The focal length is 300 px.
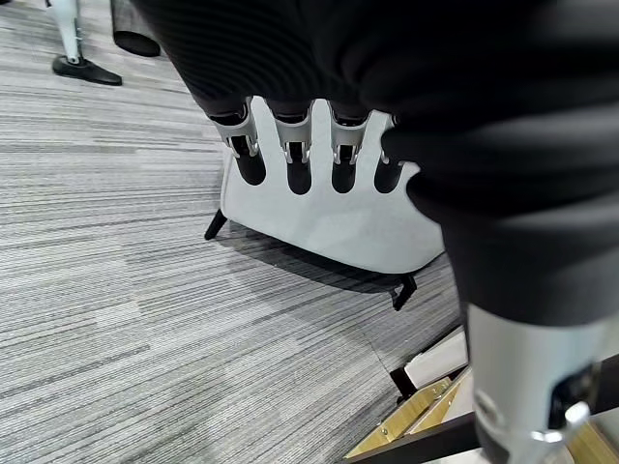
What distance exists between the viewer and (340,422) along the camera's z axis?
2.104 feet

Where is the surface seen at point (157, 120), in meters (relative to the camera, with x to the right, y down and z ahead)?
(-0.537, -0.435, 1.020)

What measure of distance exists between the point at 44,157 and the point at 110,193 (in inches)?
7.17

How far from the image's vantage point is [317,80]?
3.21 inches

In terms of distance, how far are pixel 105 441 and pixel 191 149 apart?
0.832 meters

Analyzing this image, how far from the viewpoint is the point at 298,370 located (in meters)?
0.675

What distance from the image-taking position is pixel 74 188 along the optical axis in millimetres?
732

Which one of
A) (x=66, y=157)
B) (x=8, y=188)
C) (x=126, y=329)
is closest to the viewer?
(x=126, y=329)

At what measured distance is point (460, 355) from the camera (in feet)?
2.160

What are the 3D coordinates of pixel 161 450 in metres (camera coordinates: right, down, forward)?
(-0.252, 0.328, 0.490)

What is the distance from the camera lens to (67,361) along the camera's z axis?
0.511 meters

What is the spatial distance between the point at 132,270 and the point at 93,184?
0.935ft

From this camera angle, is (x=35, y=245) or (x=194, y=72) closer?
(x=194, y=72)

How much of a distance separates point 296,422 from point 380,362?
0.920 ft

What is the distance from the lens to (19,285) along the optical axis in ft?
1.802

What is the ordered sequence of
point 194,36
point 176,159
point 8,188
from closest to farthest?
point 194,36
point 8,188
point 176,159

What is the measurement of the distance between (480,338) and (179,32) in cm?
10.0

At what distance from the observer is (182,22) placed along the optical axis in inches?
2.71

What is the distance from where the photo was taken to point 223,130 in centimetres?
13.5

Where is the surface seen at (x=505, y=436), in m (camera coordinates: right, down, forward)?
(0.046, 0.046, 0.074)

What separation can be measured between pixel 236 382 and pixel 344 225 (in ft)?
1.306

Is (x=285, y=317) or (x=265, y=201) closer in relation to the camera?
(x=265, y=201)

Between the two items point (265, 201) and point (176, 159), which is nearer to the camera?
point (265, 201)
